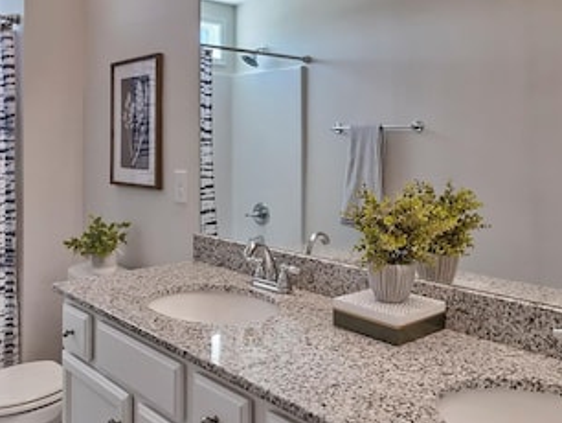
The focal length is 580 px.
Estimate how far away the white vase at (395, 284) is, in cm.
130.0
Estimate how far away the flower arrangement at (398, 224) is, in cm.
130.3
